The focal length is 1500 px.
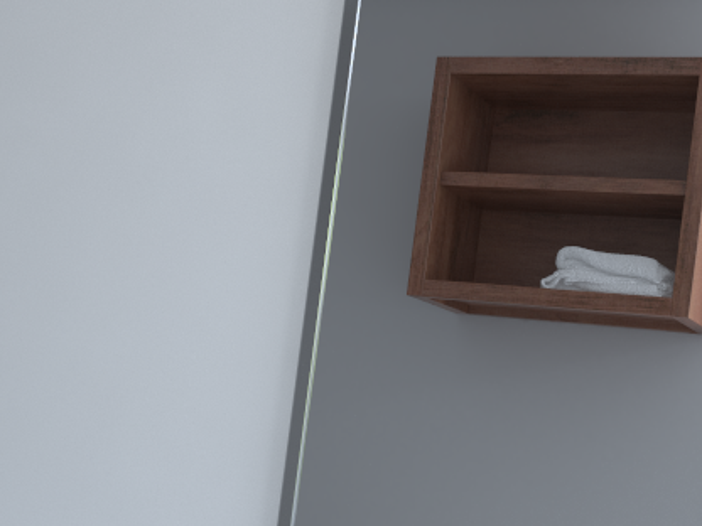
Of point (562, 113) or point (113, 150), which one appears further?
point (113, 150)

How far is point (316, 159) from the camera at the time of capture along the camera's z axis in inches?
59.3

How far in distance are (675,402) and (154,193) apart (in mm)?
588

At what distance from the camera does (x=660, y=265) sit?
52.3 inches

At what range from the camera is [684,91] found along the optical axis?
135 centimetres

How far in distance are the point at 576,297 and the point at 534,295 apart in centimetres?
4

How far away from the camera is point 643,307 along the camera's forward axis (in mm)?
1329

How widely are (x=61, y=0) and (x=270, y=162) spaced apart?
0.33 metres

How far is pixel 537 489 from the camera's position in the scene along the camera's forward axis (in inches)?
52.7

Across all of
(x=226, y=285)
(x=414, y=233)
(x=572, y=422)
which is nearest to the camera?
(x=572, y=422)

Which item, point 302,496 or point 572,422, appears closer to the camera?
point 572,422

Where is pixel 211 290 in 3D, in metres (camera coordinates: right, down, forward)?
(-0.14, 0.03, 1.53)

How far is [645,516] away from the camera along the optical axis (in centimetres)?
130

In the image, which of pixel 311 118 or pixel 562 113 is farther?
pixel 311 118

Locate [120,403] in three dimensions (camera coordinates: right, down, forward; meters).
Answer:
(-0.24, 0.15, 1.55)

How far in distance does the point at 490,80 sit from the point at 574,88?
0.08 meters

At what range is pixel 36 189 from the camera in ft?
5.36

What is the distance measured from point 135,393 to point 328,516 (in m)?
0.26

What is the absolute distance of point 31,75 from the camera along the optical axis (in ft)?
5.45

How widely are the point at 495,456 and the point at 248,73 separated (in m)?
0.48

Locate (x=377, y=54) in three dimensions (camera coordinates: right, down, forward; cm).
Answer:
(2, -20, 147)

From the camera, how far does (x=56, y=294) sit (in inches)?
63.2

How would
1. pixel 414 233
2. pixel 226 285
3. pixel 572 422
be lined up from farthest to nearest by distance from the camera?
pixel 226 285 > pixel 414 233 > pixel 572 422
